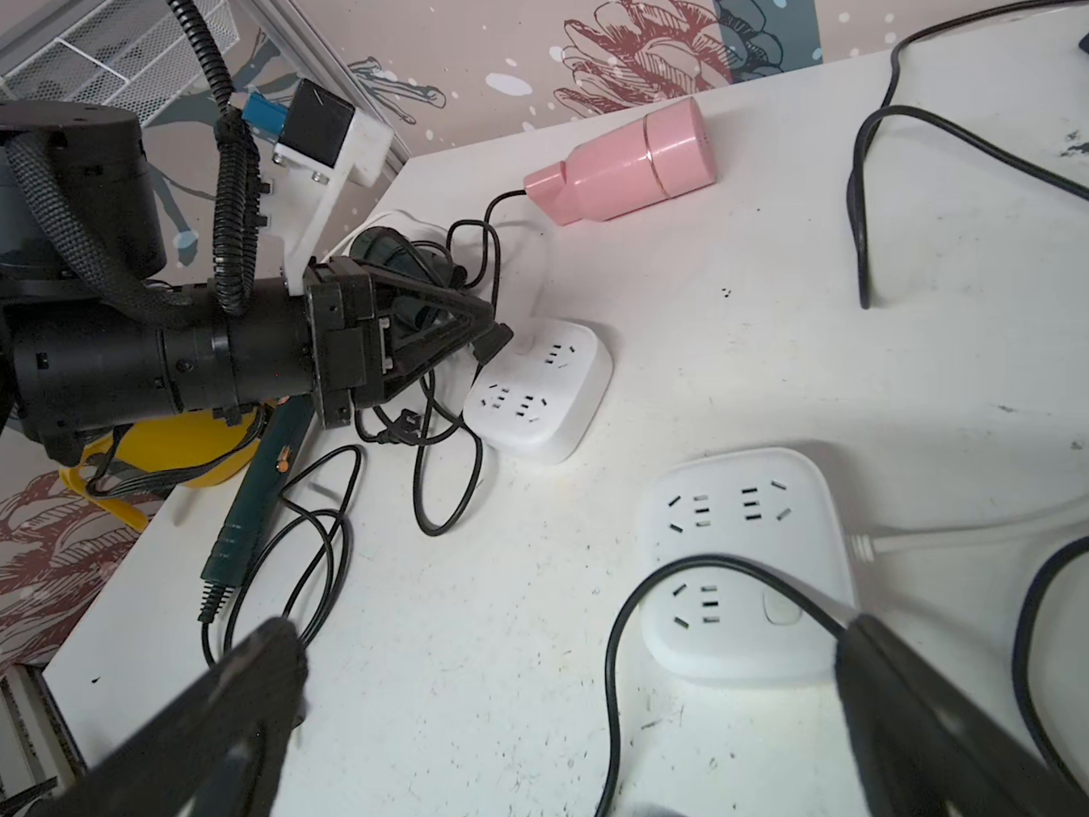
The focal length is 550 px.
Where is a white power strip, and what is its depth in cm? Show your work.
Location: (538, 391)
Opposite edges: (507, 452), (572, 322)
Size in pixels = √((572 − 507)² + (452 − 322)²) = 145 px
Physical size ≈ 10.0 cm
Distance from the camera = focal length × physical size / size in pixels = 550 × 10.0 / 145 = 37.9 cm
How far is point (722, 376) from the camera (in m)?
0.35
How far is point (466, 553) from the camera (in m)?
0.37
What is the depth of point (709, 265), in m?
0.41
